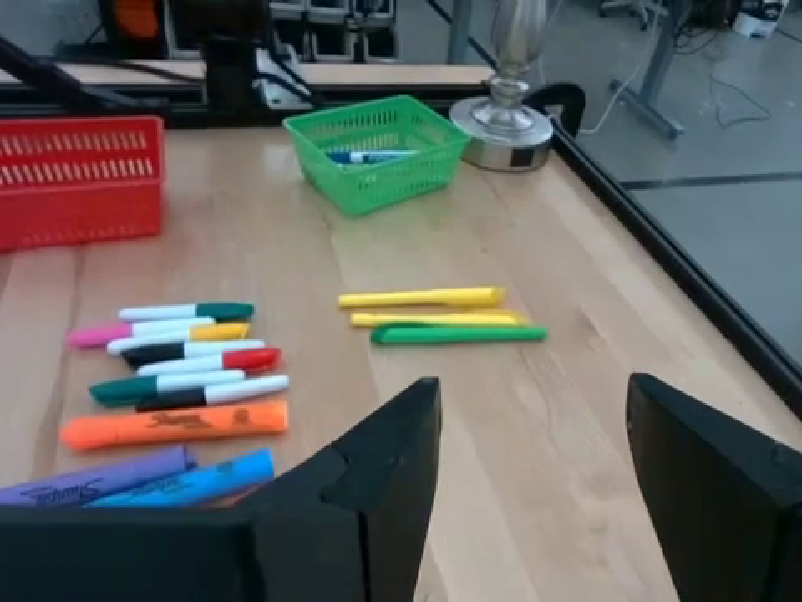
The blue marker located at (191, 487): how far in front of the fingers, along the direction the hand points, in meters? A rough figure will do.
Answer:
0.14 meters.
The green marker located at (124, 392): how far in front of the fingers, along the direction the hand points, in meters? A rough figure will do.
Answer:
0.19 meters.
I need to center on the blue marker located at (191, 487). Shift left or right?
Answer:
Left.
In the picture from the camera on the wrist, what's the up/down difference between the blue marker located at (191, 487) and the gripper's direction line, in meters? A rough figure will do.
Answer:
Down: 0.14 meters.
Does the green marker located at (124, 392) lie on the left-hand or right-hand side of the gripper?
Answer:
Left.
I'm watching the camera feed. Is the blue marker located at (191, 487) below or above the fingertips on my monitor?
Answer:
Below.
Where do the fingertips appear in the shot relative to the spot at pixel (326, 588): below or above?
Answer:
Above.
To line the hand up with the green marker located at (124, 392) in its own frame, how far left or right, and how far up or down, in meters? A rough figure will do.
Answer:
Left: 0.22 meters, down: 0.11 meters.
